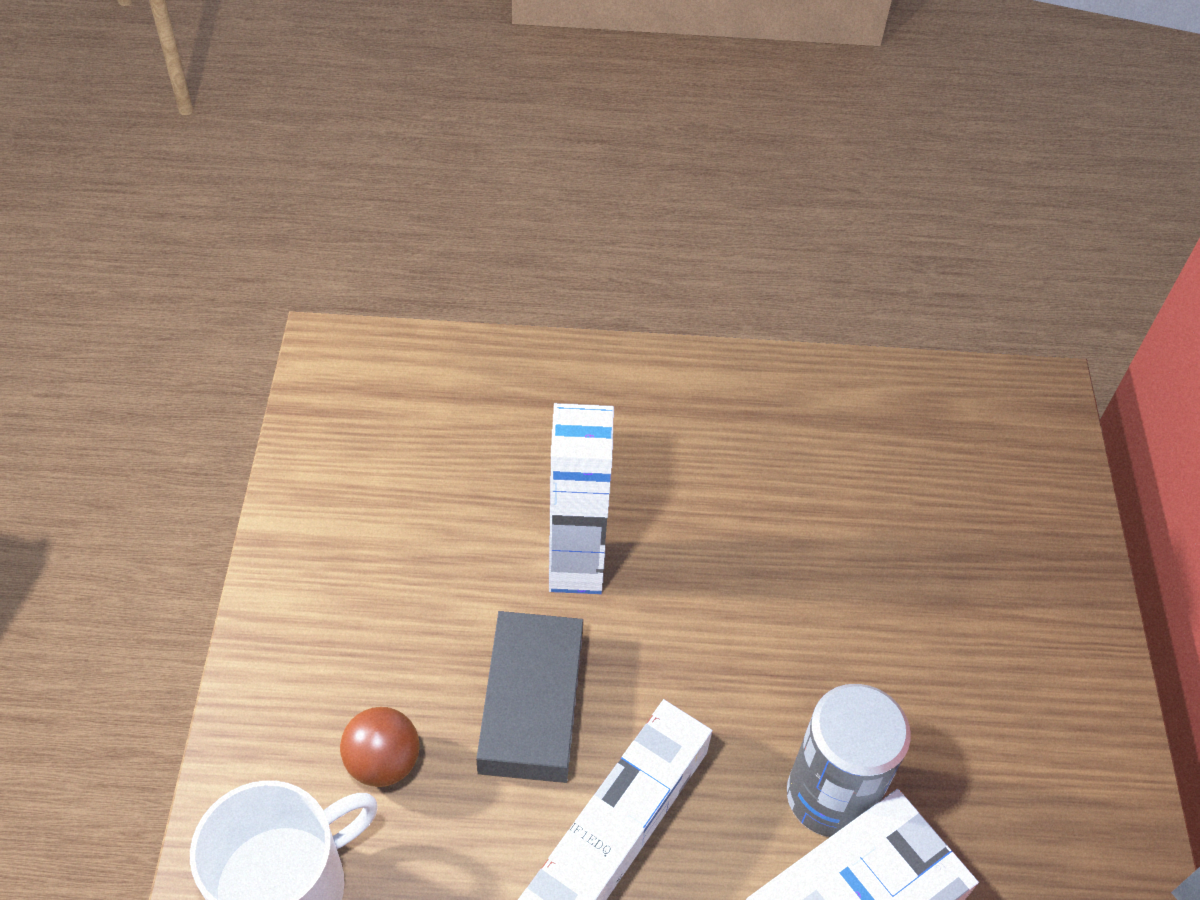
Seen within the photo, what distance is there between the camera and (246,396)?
2.252 meters

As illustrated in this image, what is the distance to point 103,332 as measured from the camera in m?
2.320

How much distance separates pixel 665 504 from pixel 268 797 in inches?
16.09

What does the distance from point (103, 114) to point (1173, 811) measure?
2.319 m

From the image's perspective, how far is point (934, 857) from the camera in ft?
3.037

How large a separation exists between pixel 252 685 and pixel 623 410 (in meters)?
0.396

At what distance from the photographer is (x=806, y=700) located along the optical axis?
3.472 ft

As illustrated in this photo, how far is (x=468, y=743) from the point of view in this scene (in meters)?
1.027

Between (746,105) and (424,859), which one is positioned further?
(746,105)

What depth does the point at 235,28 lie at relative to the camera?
2.809 meters

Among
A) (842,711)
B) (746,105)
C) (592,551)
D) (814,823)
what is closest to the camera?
(842,711)

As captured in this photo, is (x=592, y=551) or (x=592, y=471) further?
(x=592, y=551)

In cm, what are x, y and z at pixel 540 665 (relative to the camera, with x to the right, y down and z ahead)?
(-4.5, 16.3, 103.5)

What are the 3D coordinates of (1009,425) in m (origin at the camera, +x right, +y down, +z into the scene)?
(0.366, -0.022, 1.225)

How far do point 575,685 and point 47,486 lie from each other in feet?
4.578

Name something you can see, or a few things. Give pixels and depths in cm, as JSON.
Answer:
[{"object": "mug", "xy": [274, 844], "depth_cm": 97.2}, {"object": "ball", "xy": [379, 746], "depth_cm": 96.5}]

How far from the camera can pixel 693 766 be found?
3.291 ft

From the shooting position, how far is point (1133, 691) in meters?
1.074
